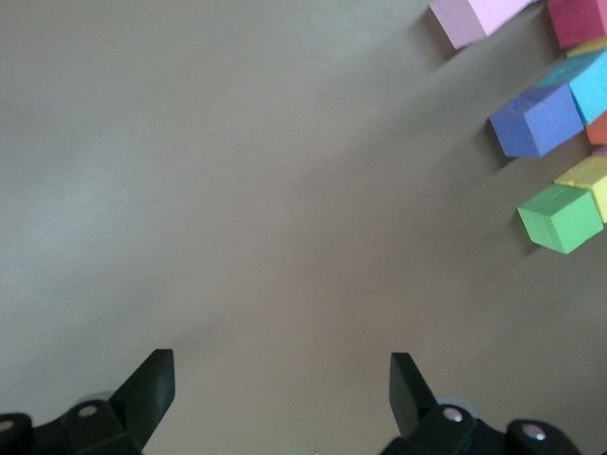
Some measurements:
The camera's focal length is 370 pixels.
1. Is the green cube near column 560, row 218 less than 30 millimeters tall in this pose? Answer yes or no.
No
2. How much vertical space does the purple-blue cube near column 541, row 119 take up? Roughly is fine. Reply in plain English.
I'd say 58 millimeters.
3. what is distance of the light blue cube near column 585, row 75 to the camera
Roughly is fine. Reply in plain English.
409 millimeters, roughly.
